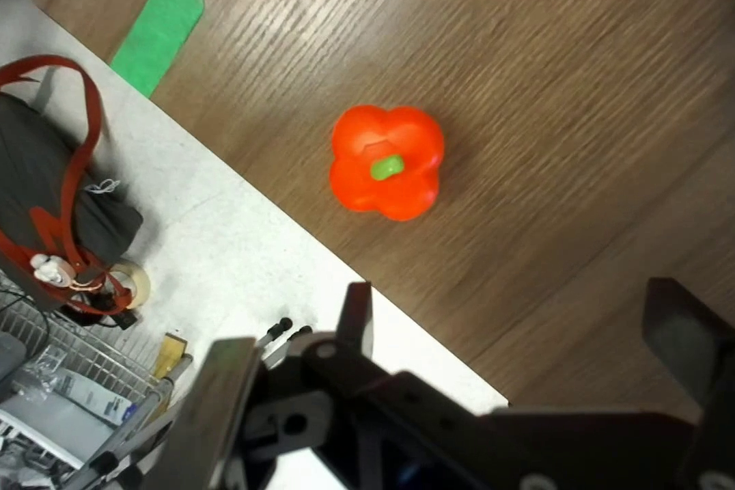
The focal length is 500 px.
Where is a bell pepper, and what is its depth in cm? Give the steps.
Pixel: (397, 151)
Edges: (333, 159), (440, 165)
Size in the image = sqrt((440 - 333)^2 + (165 - 159)^2) = 107 px
Physical size: about 4.6 cm
Depth = focal length * physical size / size in the image = 500 * 4.6 / 107 = 21.5 cm
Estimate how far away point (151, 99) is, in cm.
26.0
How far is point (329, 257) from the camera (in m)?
1.095
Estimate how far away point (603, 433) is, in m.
0.091
